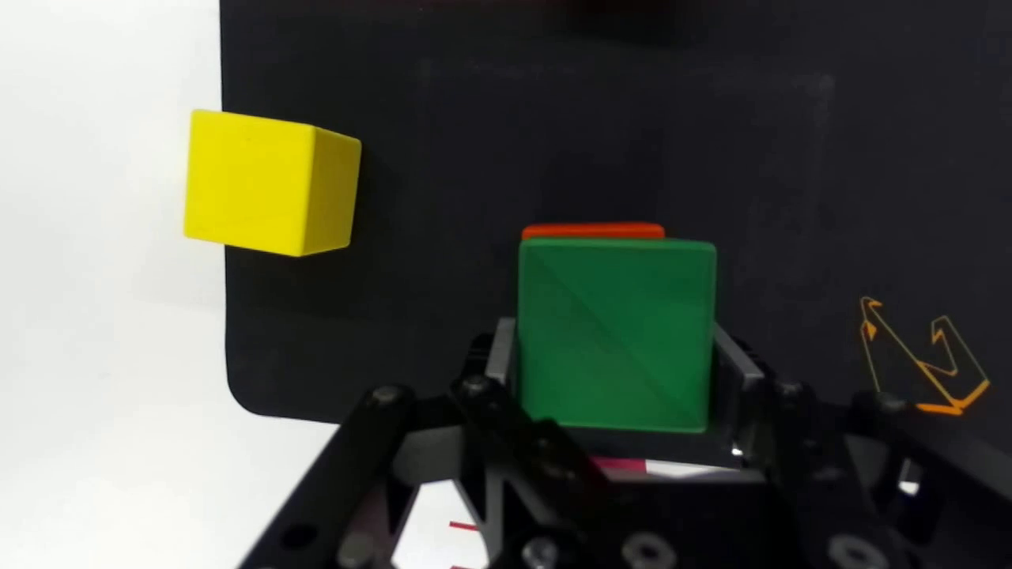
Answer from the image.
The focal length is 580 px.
Operator: depth of the green cube located at column 617, row 317
1: 10 centimeters
2: 15 centimeters
3: 6 centimeters
Robot: 2
Operator: camera to the yellow cube located at column 249, row 182 distance pls
1: 60 centimeters
2: 22 centimeters
3: 36 centimeters
4: 13 centimeters
Robot: 2
Operator: Could you tell me the width of the green cube located at column 617, row 317?
1: 3 centimeters
2: 5 centimeters
3: 10 centimeters
4: 21 centimeters
Robot: 2
